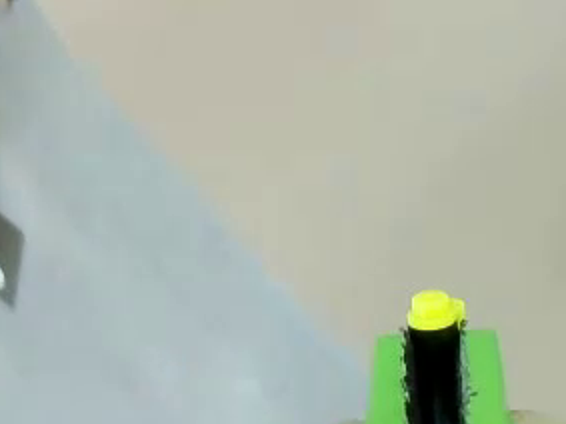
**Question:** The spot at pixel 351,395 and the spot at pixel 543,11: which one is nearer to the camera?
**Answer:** The spot at pixel 543,11.

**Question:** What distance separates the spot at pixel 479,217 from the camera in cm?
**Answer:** 49 cm.

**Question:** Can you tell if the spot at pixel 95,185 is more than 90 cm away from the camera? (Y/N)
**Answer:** Y.

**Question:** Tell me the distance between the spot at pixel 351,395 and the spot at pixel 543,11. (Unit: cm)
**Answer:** 136 cm.

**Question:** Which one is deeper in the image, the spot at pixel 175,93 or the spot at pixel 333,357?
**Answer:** The spot at pixel 333,357.

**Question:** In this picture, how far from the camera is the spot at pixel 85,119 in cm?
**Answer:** 178 cm.

